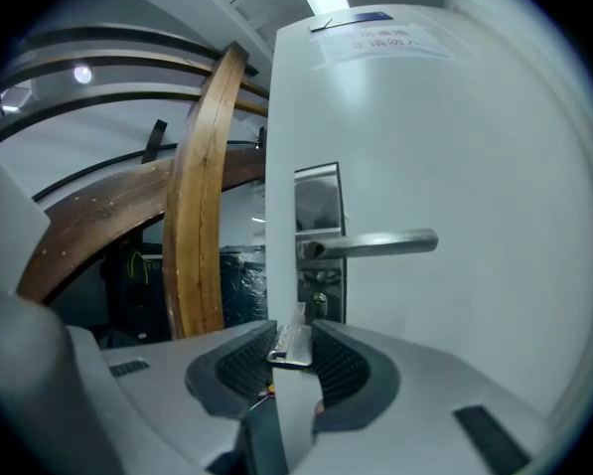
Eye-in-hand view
line length the keyhole at pixel column 317, row 304 to point column 267, row 214: 15.9 centimetres
3D dist point column 254, row 218 to point column 272, row 129: 158.3 centimetres
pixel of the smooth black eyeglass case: not in view
distance from the handle at pixel column 373, row 244 to point column 372, row 271: 7.6 centimetres
point column 212, row 282 to point column 194, row 249 straight line: 12.3 centimetres
